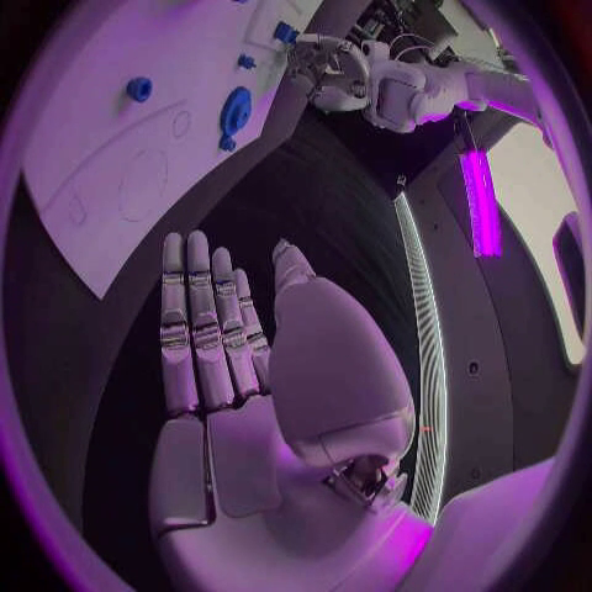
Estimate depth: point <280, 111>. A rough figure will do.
Roughly 35 centimeters
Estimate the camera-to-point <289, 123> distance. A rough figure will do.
Roughly 49 centimeters
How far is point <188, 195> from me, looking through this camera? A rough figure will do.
Roughly 21 centimeters
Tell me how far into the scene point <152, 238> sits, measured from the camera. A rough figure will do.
Roughly 17 centimeters
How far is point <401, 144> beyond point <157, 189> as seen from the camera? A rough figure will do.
Roughly 170 centimeters
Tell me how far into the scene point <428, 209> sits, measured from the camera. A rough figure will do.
Roughly 171 centimeters
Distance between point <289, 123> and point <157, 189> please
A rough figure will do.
Roughly 57 centimeters
